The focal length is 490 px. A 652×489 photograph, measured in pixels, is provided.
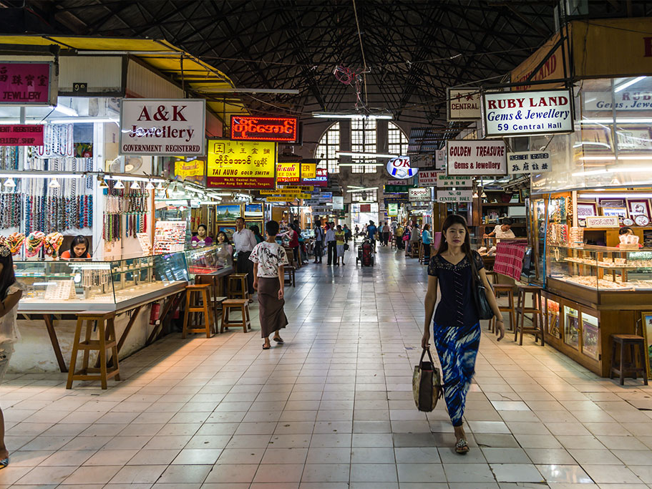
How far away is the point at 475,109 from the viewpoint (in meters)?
8.57

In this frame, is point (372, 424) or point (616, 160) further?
point (616, 160)

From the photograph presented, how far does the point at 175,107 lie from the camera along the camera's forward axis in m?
6.19

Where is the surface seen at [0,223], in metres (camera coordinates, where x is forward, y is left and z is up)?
(7.86, 5.04, 0.32)

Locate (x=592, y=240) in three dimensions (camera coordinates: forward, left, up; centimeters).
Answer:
(751, -426, 7)

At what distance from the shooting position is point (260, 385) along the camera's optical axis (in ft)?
15.7

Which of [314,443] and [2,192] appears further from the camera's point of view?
[2,192]

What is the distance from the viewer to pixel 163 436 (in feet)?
11.8

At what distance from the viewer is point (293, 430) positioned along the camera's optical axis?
3630mm

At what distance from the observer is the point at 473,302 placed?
336 cm

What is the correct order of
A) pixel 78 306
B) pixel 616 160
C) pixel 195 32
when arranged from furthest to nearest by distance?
pixel 195 32
pixel 616 160
pixel 78 306

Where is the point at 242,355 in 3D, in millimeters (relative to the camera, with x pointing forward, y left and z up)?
(6001, 1011, -1354)

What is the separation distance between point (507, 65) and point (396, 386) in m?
13.9

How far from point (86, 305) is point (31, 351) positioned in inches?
37.6

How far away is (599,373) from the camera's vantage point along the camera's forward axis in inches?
188

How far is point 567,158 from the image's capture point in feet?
22.2

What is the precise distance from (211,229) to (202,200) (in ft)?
9.88

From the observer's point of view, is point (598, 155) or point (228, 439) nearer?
point (228, 439)

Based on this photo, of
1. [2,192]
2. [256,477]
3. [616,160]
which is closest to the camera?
[256,477]

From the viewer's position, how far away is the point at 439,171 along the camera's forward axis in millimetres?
12455

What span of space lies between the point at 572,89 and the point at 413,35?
12.5 meters

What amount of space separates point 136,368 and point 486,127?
5.10m

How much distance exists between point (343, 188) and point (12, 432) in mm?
32024
